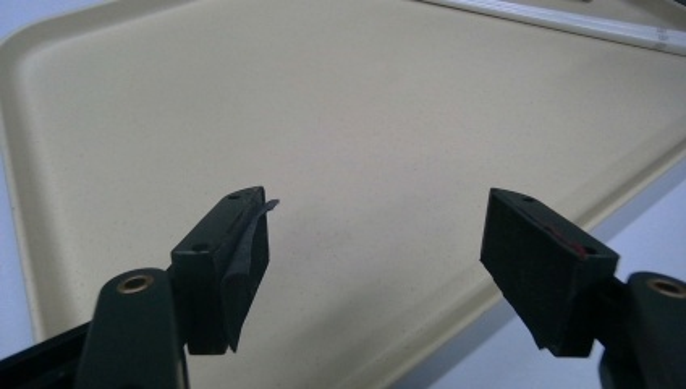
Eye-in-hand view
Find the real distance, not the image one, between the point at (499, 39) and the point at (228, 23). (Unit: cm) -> Best guess: 23.8 centimetres.
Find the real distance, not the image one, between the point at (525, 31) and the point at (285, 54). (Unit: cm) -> Best guess: 20.6 centimetres.
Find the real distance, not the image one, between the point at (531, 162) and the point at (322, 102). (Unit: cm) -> Best guess: 15.0 centimetres.
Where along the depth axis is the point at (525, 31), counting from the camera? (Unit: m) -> About 0.300 metres from the camera.
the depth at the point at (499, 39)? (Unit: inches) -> It's about 11.6 inches away.
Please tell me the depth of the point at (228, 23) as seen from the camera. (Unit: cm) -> 31.6 centimetres from the camera.
